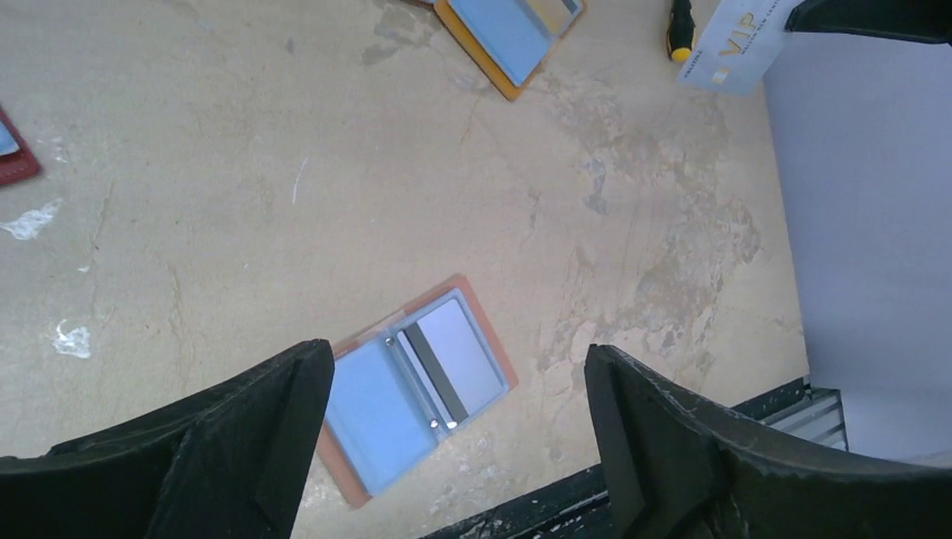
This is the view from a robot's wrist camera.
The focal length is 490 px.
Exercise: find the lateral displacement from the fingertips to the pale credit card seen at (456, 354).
13 millimeters to the left

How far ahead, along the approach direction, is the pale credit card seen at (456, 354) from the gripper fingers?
123 millimeters

